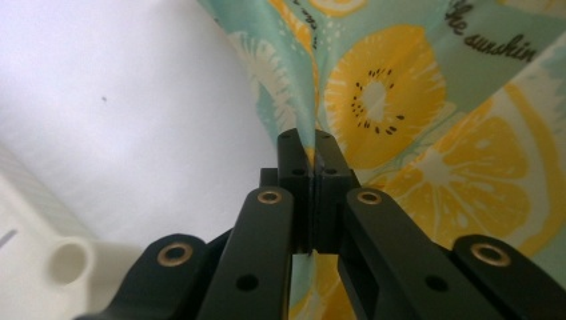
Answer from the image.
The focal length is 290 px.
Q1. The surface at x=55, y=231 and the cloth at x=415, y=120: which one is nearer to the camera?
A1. the surface at x=55, y=231

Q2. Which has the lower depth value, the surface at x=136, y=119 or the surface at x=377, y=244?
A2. the surface at x=377, y=244

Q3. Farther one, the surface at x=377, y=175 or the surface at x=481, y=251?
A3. the surface at x=377, y=175

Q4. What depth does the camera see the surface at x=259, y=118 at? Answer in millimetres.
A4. 159 millimetres

